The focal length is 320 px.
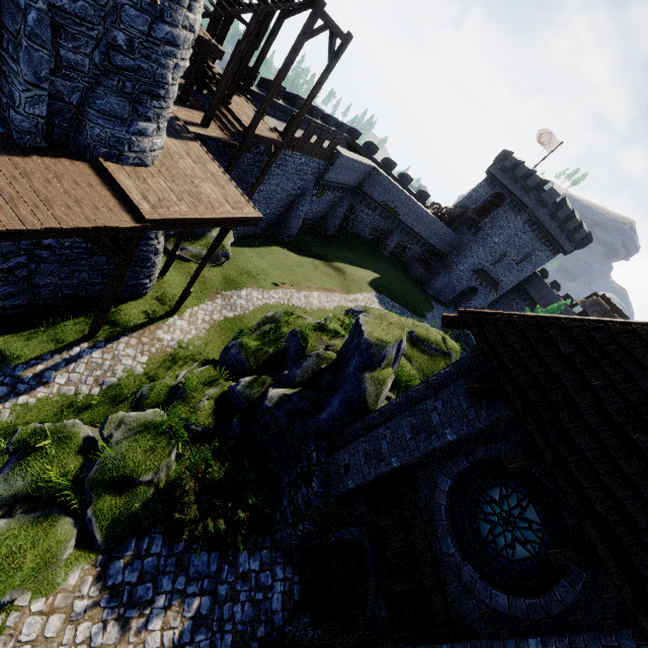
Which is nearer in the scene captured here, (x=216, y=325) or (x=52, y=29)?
(x=52, y=29)

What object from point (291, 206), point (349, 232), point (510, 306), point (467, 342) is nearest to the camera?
point (291, 206)

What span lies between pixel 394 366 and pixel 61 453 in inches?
379

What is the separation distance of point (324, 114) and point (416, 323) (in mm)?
22166

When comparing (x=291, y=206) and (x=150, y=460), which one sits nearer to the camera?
(x=150, y=460)

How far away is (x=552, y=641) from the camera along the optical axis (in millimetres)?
4340

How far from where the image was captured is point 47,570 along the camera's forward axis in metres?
6.43

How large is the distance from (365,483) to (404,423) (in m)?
1.88

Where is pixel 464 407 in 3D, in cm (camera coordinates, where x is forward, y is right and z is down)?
(638, 276, 165)

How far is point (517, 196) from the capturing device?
3738cm

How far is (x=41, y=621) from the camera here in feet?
19.7

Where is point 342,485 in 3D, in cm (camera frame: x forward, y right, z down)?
(818, 47, 408)

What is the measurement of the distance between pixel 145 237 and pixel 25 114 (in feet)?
16.1

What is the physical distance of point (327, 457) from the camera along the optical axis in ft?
30.0

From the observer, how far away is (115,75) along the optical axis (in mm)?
8102

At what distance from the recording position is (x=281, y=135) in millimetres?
20094

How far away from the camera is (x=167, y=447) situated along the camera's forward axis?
851 centimetres

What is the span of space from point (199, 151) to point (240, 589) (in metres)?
14.7

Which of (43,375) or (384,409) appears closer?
(384,409)

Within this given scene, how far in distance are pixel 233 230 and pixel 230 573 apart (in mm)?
19859

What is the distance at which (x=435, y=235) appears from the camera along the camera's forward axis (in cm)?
4066

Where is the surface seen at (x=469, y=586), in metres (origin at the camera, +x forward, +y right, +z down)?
(5.52, 2.48, 4.48)

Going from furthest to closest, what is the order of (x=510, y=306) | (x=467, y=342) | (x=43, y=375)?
1. (x=510, y=306)
2. (x=467, y=342)
3. (x=43, y=375)
